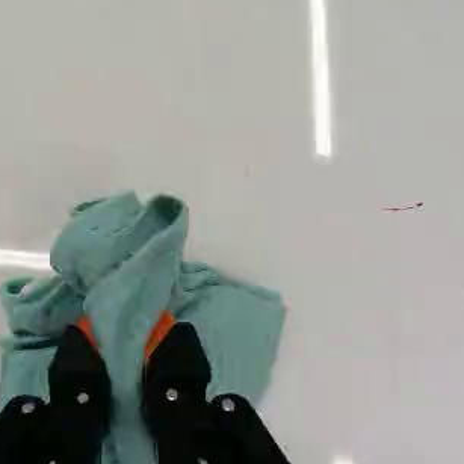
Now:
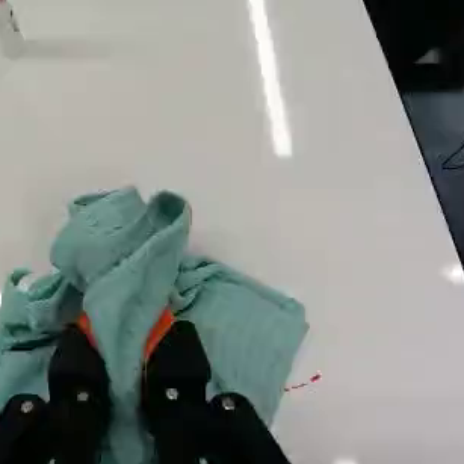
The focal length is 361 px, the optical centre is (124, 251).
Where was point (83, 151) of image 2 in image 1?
[249, 26]
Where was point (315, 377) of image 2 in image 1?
[419, 205]
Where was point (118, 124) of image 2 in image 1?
[277, 10]
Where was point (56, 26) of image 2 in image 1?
out of view
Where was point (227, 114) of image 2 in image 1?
[364, 14]
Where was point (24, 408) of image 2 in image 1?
on the gripper
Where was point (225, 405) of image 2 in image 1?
on the gripper
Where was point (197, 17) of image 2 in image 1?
out of view
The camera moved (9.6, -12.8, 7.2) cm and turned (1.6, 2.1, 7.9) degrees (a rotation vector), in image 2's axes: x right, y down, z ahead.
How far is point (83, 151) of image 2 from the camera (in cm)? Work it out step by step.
Same point in image 1: (249, 26)
Lens distortion: small
Without the rotation = (249, 26) rotated by (-1.6, -2.1, -7.9) degrees = (202, 28)
Disparity in y = 28 - 151 = -123 px
Pixels from centre = 28 - 251 = -223 px
Depth = (focal length · move down - pixels from centre · move ahead) / disparity = (361 · (-12.8) - (-223) · 7.2) / (-123) = (-4620.8 - (-1605.6)) / (-123) = -3015.2 / (-123) = 24.5 cm
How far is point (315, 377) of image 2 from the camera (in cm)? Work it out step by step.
Same point in image 1: (419, 205)
Lens distortion: small
Without the rotation = (419, 205) rotated by (-1.6, -2.1, -7.9) degrees = (388, 178)
Disparity in y = 178 - 377 = -199 px
Pixels from centre = 178 - 251 = -73 px
Depth = (focal length · move down - pixels from centre · move ahead) / disparity = (361 · (-12.8) - (-73) · 7.2) / (-199) = (-4620.8 - (-525.6)) / (-199) = -4095.2 / (-199) = 20.6 cm
